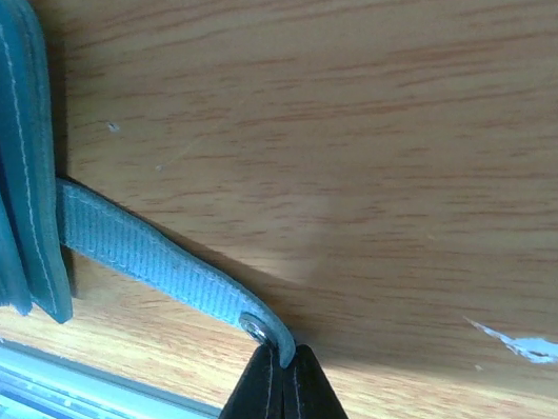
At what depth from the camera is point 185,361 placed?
12.9 centimetres

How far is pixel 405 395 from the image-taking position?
9.0 cm

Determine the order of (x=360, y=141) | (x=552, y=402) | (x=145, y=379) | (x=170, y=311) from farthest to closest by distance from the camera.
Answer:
(x=145, y=379), (x=170, y=311), (x=552, y=402), (x=360, y=141)

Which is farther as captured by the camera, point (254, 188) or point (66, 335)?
point (66, 335)

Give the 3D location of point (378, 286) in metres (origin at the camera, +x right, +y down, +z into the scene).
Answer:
(0.017, 0.013, 0.069)

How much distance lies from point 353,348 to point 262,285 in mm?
24

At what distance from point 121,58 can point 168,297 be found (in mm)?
62

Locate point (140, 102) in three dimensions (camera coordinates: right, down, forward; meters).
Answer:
(-0.021, -0.016, 0.062)

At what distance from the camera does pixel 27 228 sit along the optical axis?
8.9 cm

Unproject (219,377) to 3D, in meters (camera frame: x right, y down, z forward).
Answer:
(-0.018, 0.052, 0.127)

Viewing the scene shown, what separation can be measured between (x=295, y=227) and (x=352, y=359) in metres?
0.039

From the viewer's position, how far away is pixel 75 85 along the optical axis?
0.065 meters

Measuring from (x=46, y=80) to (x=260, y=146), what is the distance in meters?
0.036

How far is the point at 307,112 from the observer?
2.05 inches

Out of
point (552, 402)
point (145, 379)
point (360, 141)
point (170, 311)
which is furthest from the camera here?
point (145, 379)

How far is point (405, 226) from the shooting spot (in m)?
0.058

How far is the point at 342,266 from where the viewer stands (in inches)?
2.73

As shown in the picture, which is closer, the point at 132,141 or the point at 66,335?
the point at 132,141

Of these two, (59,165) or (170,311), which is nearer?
(59,165)

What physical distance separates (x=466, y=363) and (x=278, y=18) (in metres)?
0.066

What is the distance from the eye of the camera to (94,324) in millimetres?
139

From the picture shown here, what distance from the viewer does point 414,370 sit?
82mm

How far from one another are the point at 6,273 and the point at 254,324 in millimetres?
62
